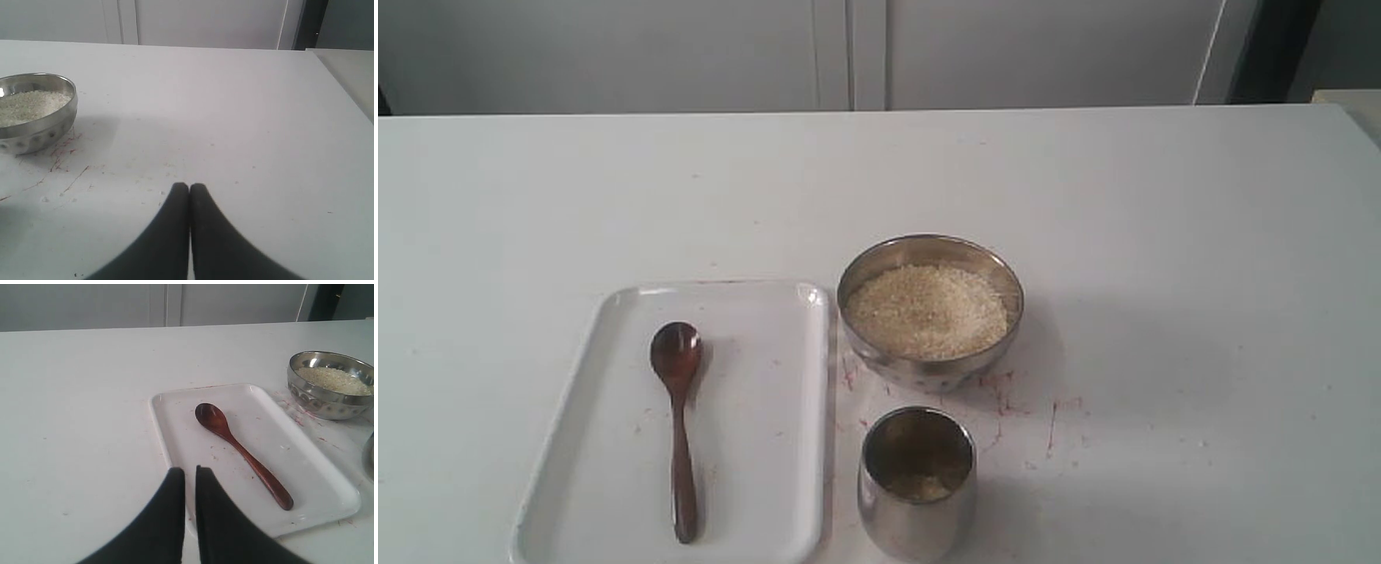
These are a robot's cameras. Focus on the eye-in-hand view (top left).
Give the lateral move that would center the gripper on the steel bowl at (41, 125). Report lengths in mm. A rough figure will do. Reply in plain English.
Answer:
Close to 173 millimeters to the left.
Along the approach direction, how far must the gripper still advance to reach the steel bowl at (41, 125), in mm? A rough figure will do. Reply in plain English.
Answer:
233 millimeters more.
